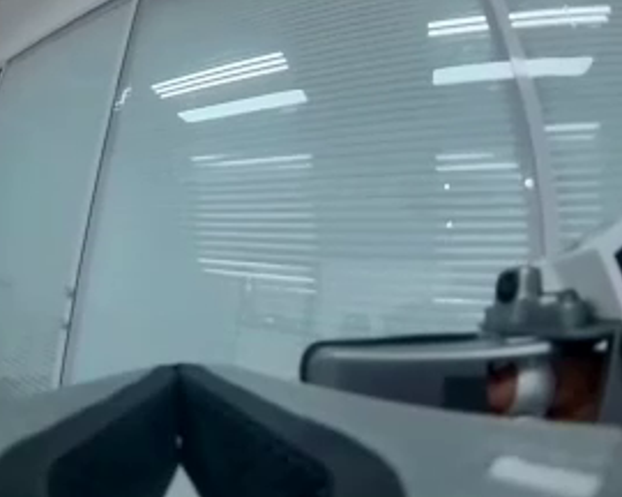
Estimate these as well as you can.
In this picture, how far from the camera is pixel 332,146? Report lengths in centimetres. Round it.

It's about 76 centimetres away.

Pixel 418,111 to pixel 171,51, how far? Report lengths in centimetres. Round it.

About 73 centimetres, straight-line.

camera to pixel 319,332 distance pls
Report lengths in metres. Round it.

Looks like 0.71 metres.

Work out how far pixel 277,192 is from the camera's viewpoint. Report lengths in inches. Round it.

I'd estimate 30 inches.

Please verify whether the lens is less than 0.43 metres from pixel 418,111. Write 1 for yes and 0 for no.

0

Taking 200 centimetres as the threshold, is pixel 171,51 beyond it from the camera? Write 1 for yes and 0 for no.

0

